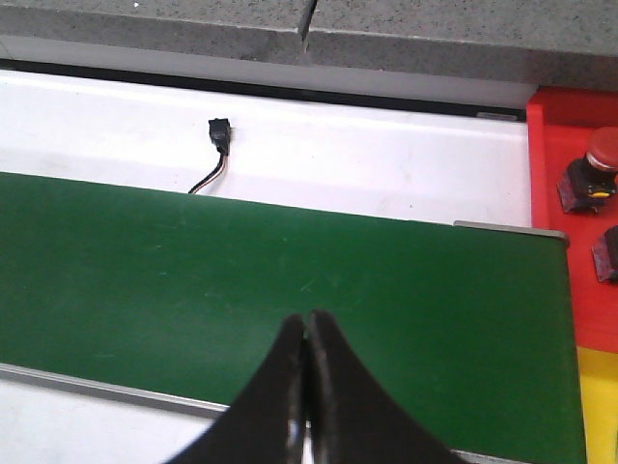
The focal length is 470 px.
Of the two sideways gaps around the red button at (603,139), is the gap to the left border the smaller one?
no
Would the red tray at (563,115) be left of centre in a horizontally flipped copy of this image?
yes
